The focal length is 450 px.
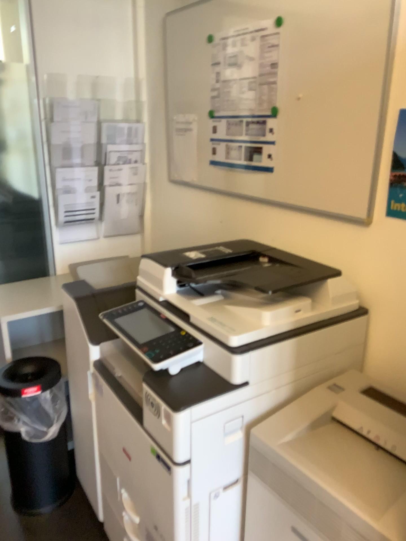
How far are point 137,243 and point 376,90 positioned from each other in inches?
64.4

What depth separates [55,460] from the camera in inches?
74.1

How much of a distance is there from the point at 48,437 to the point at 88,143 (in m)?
1.36

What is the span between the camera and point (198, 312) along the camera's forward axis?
4.15 ft

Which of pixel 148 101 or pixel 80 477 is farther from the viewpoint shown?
pixel 148 101

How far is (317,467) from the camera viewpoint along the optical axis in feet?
3.28

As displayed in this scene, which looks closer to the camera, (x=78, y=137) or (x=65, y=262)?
(x=78, y=137)

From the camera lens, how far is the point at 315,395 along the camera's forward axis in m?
1.21

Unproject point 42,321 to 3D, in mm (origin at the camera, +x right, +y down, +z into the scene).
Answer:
(-835, 296, 2336)

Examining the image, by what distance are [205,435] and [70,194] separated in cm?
153

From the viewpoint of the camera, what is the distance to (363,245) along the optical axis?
4.46 ft

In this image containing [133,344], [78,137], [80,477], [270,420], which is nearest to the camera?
[270,420]

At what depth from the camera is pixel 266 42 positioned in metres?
1.55

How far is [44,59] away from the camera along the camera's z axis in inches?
82.5

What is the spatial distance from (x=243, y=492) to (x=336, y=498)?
38 centimetres

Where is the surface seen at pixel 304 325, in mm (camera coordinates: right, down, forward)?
(279, 166, 1218)

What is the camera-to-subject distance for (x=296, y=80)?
4.83 feet

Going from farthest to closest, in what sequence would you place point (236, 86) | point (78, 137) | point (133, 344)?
point (78, 137), point (236, 86), point (133, 344)

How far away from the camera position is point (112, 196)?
2.38 metres

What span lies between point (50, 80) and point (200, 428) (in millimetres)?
1803

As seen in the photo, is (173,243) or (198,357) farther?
(173,243)

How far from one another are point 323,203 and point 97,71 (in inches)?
55.5

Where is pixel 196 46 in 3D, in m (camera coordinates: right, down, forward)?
(-0.02, -0.94, 1.92)
